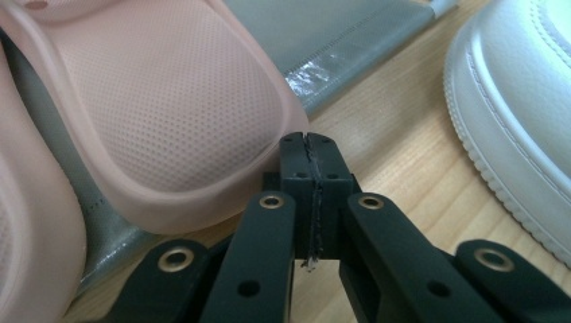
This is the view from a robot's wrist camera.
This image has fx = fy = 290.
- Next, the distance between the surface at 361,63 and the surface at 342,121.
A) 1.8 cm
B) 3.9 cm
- B
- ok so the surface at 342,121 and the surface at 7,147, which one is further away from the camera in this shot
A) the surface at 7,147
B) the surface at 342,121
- B
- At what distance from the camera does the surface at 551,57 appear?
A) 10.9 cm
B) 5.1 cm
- A
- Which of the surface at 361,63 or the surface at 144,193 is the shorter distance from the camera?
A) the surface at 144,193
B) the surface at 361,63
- A
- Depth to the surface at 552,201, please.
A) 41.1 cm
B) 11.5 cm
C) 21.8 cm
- B
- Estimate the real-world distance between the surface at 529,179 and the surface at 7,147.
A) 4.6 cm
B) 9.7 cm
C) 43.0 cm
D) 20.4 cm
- D
